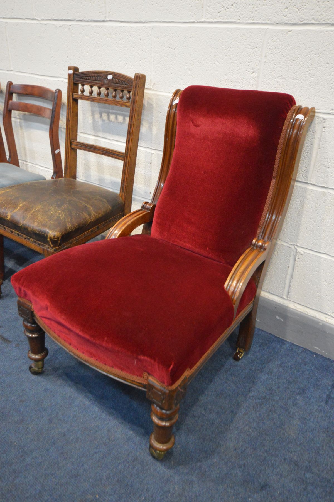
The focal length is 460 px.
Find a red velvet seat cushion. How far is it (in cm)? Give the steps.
Location: (132, 303)
Endpoints: (13, 285), (230, 318)
Apparent size = sqrt((230 - 13)^2 + (318 - 285)^2) = 219 px
True size ≈ 60.6 cm
Distance = focal length * true size / apparent size = 460 * 60.6 / 219 = 127.3 cm
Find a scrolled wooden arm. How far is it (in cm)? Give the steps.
Location: (245, 270)
Endpoints: (234, 316), (262, 240)
Apparent size = sqrt((262 - 234)^2 + (316 - 240)^2) = 81 px
True size ≈ 24.1 cm
Distance = focal length * true size / apparent size = 460 * 24.1 / 81 = 136.9 cm
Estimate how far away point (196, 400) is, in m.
1.526
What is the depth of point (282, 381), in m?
1.623
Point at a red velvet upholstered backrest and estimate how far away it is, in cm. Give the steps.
Location: (220, 170)
Endpoints: (196, 251), (244, 90)
Apparent size = sqrt((244 - 196)^2 + (251 - 90)^2) = 168 px
True size ≈ 54.5 cm
Distance = focal length * true size / apparent size = 460 * 54.5 / 168 = 149.2 cm
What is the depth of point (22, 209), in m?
1.682
